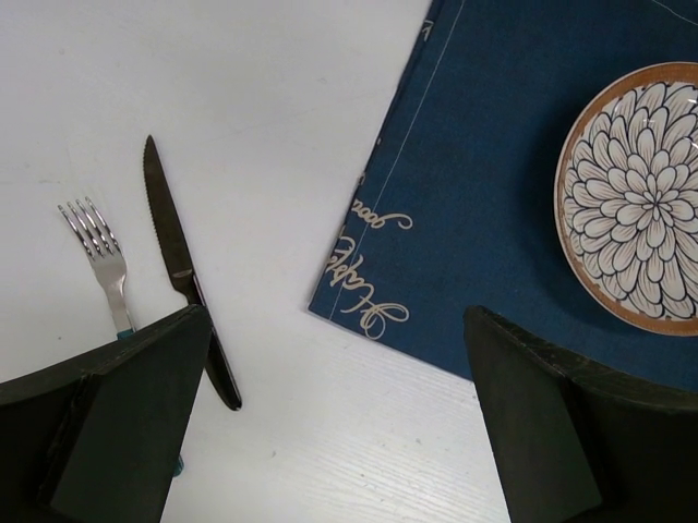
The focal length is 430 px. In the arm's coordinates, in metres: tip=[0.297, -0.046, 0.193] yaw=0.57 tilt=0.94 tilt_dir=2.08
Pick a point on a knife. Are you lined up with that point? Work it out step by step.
Knife: pixel (166, 220)
Going straight down, the gripper lands at: (324, 300)
Offset right in the image ≈ -0.119 m
Offset up in the image ≈ 0.061 m
Image right, in the arm's axes = (cos(yaw), sin(yaw)) = (cos(0.57), sin(0.57)) = (0.842, 0.540)
Image up, in the arm's axes = (-sin(yaw), cos(yaw)) = (-0.540, 0.842)
Move = offset right × image right + offset up × image up = -0.119 × (0.842, 0.540) + 0.061 × (-0.540, 0.842) = (-0.133, -0.013) m
Target = tip + move = (0.297, -0.046) + (-0.133, -0.013) = (0.164, -0.059) m
Distance to move = √((-0.133)² + (-0.013)²) = 0.134 m
Lined up (within 0.02 m)? 0.134 ≥ 0.02, so no
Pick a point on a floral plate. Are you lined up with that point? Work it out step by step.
Floral plate: pixel (626, 180)
Going straight down, the gripper lands at: (324, 300)
Offset right in the image ≈ 0.243 m
Offset up in the image ≈ 0.095 m
Image right, in the arm's axes = (cos(yaw), sin(yaw)) = (cos(0.57), sin(0.57)) = (0.842, 0.540)
Image up, in the arm's axes = (-sin(yaw), cos(yaw)) = (-0.540, 0.842)
Move = offset right × image right + offset up × image up = 0.243 × (0.842, 0.540) + 0.095 × (-0.540, 0.842) = (0.153, 0.211) m
Target = tip + move = (0.297, -0.046) + (0.153, 0.211) = (0.450, 0.165) m
Distance to move = √(0.153² + 0.211²) = 0.261 m
Lined up (within 0.02 m)? 0.261 ≥ 0.02, so no
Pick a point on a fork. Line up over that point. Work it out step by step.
Fork: pixel (100, 244)
Going straight down, the gripper lands at: (324, 300)
Offset right in the image ≈ -0.167 m
Offset up in the image ≈ 0.043 m
Image right, in the arm's axes = (cos(yaw), sin(yaw)) = (cos(0.57), sin(0.57)) = (0.842, 0.540)
Image up, in the arm's axes = (-sin(yaw), cos(yaw)) = (-0.540, 0.842)
Move = offset right × image right + offset up × image up = -0.167 × (0.842, 0.540) + 0.043 × (-0.540, 0.842) = (-0.164, -0.054) m
Target = tip + move = (0.297, -0.046) + (-0.164, -0.054) = (0.133, -0.100) m
Distance to move = √((-0.164)² + (-0.054)²) = 0.173 m
Already lined up (within 0.02 m)? 0.173 ≥ 0.02, so no
